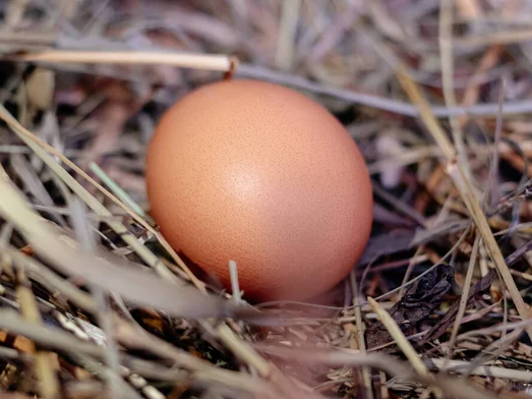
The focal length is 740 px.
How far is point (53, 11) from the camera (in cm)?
21.7
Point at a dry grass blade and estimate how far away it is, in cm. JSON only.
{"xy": [86, 262], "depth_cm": 13.4}
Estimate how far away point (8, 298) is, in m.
0.160
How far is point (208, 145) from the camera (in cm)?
16.5
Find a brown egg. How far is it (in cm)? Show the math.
Pixel: (260, 189)
Opposite edges: (165, 114), (354, 263)
Apparent size = √((354 - 165)² + (263 - 114)²) = 241 px
True size ≈ 5.4 cm
Depth = focal length × true size / apparent size = 740 × 5.4 / 241 = 16.6 cm
